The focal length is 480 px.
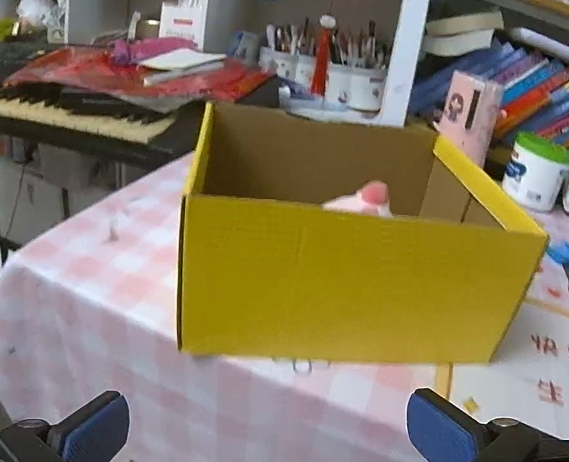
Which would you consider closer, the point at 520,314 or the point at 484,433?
the point at 484,433

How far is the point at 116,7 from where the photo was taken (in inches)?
44.89

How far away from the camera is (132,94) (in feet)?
2.20

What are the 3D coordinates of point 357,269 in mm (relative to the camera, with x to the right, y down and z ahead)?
(44, 23, 289)

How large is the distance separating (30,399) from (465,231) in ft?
1.52

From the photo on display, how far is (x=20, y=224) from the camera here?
1.32 meters

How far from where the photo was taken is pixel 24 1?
113.0 centimetres

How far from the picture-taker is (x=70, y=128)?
0.67m

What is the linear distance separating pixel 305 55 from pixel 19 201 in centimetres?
92.8

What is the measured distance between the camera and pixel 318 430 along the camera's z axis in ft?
1.01

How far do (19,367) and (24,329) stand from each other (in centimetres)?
6.2

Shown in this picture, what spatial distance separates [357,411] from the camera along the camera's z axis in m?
0.29

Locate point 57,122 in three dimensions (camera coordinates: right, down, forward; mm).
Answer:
(-349, -176, 682)

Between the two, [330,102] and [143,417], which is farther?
[330,102]

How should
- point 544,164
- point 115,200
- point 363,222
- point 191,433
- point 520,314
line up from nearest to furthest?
point 363,222
point 191,433
point 520,314
point 115,200
point 544,164

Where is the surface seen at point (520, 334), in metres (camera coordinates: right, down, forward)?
(0.212, 0.089, 0.389)

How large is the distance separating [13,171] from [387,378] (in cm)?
132.9

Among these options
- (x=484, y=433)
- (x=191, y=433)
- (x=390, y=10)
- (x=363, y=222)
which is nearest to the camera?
(x=484, y=433)

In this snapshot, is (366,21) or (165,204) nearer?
(165,204)

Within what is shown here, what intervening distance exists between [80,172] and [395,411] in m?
1.12

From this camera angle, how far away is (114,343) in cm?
35.8

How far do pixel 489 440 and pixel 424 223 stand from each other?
0.627 ft

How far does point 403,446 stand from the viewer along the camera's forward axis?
28.5cm
